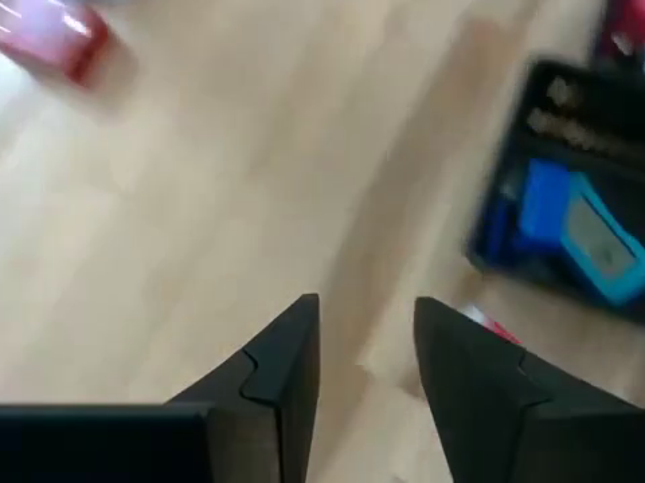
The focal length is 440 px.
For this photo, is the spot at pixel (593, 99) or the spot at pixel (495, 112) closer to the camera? The spot at pixel (593, 99)
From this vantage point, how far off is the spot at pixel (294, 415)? 2.9 in
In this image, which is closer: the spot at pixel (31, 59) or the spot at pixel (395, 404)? The spot at pixel (395, 404)
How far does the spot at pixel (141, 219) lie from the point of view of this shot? 11.1 in
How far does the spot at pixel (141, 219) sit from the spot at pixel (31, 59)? 5.2 in
